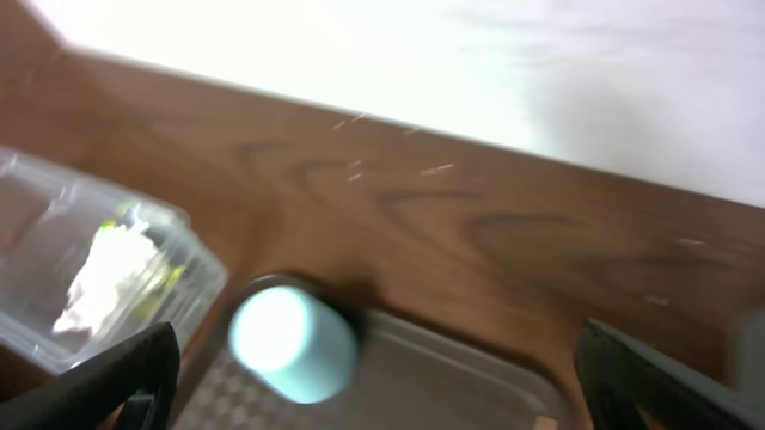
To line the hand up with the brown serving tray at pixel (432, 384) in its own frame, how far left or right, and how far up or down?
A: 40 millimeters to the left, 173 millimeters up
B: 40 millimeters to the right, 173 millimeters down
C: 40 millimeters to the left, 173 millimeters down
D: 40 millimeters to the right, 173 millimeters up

B

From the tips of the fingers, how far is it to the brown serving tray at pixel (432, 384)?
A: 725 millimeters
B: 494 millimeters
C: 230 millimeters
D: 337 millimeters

C

